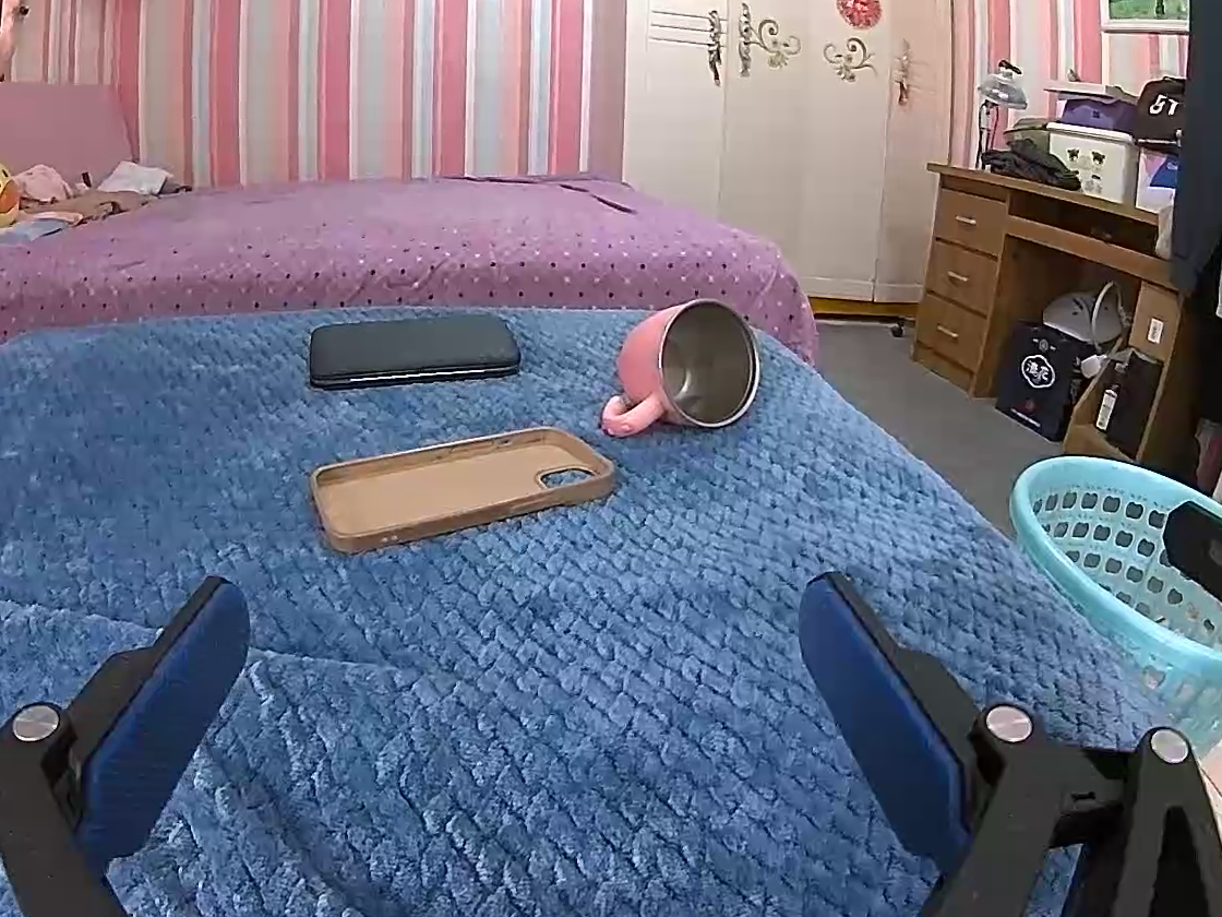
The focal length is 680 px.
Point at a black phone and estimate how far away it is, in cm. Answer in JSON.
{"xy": [415, 353], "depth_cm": 48.8}
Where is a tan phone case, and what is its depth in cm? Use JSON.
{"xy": [459, 486], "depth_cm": 34.8}
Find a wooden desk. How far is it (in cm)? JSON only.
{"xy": [1032, 277], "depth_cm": 172.0}
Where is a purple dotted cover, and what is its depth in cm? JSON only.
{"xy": [344, 247], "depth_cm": 114.4}
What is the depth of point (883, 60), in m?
2.32
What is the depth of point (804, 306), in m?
1.16
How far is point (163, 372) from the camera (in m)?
0.46
